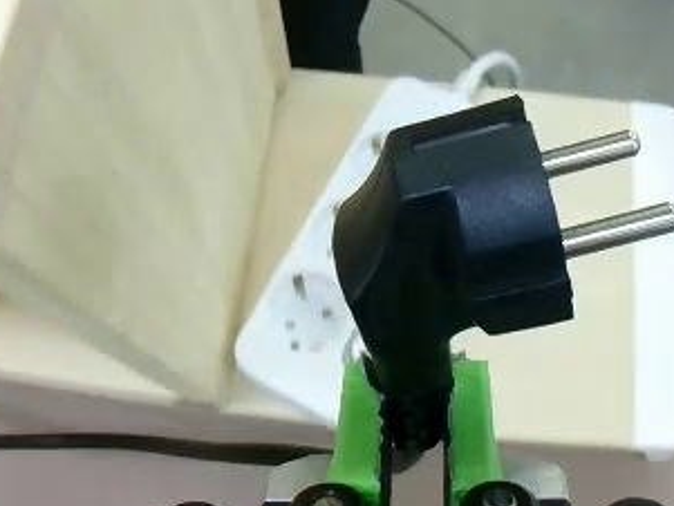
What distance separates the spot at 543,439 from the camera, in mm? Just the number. 397
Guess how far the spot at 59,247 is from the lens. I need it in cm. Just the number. 18.6
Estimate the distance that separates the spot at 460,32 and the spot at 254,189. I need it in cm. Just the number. 122.6
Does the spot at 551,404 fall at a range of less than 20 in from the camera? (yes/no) yes
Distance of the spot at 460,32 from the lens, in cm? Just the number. 155.3
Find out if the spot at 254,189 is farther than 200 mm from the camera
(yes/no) yes
